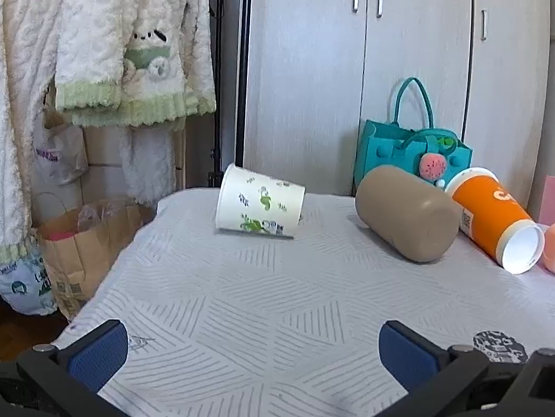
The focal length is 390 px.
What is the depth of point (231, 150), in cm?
131.2
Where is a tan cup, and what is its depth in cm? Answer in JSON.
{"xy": [412, 214], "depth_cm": 33.6}
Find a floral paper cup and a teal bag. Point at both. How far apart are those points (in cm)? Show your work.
Floral paper cup: at (260, 204), depth ~ 37.1 cm
Teal bag: at (383, 142), depth ~ 88.2 cm
Difference in the image plane ~ 36.0 cm
Depth difference = 88.2 - 37.1 = 51.1 cm
Total distance = sqrt(difference in the image plane**2 + depth difference**2) = sqrt(36.0**2 + 51.1**2) = 62.5 cm
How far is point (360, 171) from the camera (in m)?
0.972
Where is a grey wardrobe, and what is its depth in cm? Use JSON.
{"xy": [348, 1], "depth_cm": 92.1}
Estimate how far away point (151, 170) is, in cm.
107.3
